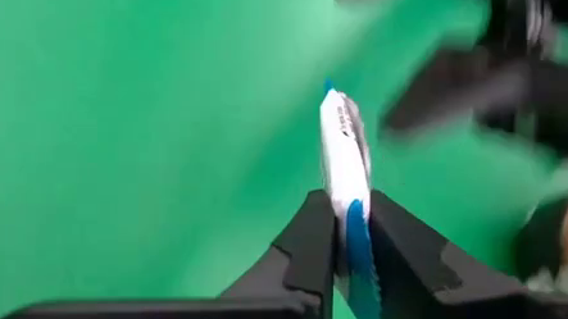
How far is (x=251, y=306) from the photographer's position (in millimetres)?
37

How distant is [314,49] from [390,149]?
0.10m

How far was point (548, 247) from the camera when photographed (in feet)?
1.02

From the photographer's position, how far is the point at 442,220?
33.1 centimetres

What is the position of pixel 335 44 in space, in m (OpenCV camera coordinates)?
(0.042, -0.095, 0.342)

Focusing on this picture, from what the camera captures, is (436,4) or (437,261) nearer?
(437,261)

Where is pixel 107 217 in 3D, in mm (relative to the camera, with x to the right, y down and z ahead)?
(-98, 32, 237)

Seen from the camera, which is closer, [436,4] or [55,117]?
[55,117]

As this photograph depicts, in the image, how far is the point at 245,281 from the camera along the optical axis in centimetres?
6.5

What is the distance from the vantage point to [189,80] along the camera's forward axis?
28.1 cm

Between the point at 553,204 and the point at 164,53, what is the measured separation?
1.052 ft

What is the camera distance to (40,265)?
0.715 feet

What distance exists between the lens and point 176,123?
0.881ft

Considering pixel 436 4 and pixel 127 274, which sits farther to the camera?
pixel 436 4

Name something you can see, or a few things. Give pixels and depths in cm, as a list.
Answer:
- blue-and-white candy (344,167): 11.5 cm

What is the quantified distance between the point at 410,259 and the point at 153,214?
20.2 centimetres

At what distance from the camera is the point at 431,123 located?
13.5 centimetres

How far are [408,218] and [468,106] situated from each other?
71 millimetres
